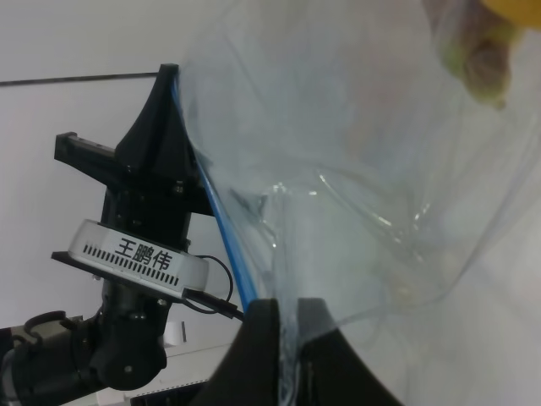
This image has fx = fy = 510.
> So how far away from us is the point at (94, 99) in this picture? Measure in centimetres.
Maybe 52.8 cm.
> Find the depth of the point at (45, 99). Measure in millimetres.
515 mm, roughly.
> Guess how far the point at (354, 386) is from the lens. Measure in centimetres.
Somewhere near 8.2 cm.
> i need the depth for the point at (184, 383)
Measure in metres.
That's 1.131 m.
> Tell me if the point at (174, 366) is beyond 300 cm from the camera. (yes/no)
no
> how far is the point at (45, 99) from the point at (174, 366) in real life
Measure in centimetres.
75.3 cm or so.
